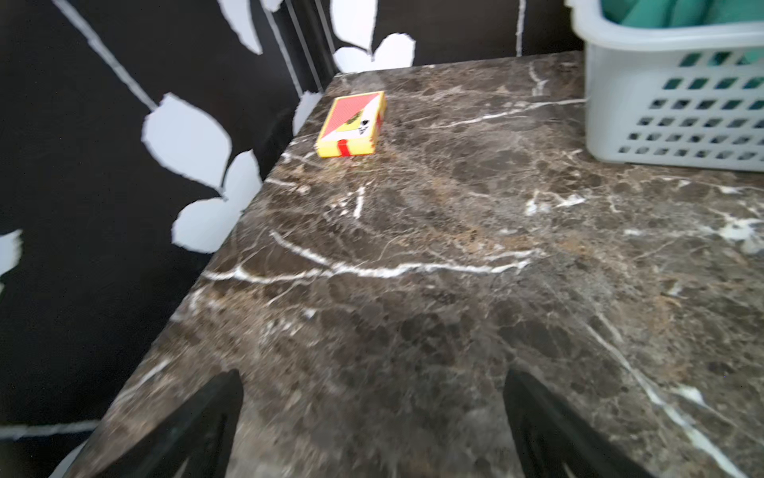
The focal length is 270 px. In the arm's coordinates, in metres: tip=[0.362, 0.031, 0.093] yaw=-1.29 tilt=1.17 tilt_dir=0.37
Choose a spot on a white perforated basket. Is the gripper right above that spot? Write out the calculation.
White perforated basket: pixel (675, 90)
Where the gripper would land: (405, 416)
Gap right in the picture ~ 0.180 m
Gap up in the picture ~ 0.137 m
Picture right, in the arm's axes = (cos(yaw), sin(yaw)) = (cos(-1.29), sin(-1.29)) = (0.277, -0.961)
Picture up, in the arm's axes = (-sin(yaw), cos(yaw)) = (0.961, 0.277)
Move = gap right * picture right + gap up * picture up = 0.180 * (0.277, -0.961) + 0.137 * (0.961, 0.277) = (0.182, -0.135) m
Goal = tip + move = (0.362, 0.031) + (0.182, -0.135) = (0.544, -0.104) m
Length of the move = sqrt(0.182**2 + (-0.135)**2) = 0.227 m
Lined up (within 0.02 m)? 0.227 >= 0.02, so no
